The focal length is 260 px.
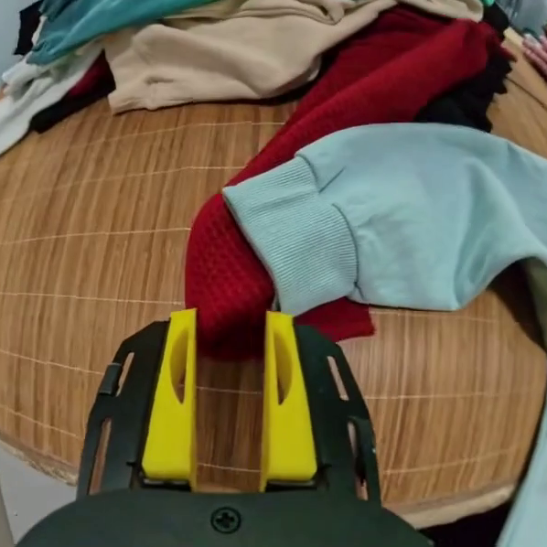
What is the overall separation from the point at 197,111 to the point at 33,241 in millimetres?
306

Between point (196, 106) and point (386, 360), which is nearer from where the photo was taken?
point (386, 360)

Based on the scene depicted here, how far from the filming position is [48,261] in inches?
10.32

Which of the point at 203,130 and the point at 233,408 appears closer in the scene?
the point at 233,408

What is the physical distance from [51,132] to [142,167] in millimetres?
266

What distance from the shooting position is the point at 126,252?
269mm

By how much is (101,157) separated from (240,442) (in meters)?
0.42

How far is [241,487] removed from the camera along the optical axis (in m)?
0.20

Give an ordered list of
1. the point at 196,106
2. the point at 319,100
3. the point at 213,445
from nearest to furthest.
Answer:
1. the point at 213,445
2. the point at 319,100
3. the point at 196,106

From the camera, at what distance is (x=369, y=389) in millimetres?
236

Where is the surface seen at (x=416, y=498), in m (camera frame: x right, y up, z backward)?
(0.182, -0.241, -0.201)

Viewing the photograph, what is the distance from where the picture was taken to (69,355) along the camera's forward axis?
0.23 m

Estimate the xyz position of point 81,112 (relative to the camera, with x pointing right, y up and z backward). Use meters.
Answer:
(-0.324, 0.315, -0.342)

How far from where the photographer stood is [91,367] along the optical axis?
0.23 meters

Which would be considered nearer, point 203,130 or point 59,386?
point 59,386

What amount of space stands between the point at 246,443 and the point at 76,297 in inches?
10.24

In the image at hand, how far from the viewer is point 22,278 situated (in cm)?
25.3

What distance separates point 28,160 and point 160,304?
0.41 m

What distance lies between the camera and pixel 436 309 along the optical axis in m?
0.26

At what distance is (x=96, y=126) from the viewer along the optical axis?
33.0 cm

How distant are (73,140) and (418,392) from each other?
60.3 cm

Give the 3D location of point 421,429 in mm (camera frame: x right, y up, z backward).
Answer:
(169, -156, -225)

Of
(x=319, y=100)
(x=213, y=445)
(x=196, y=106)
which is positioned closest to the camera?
(x=213, y=445)
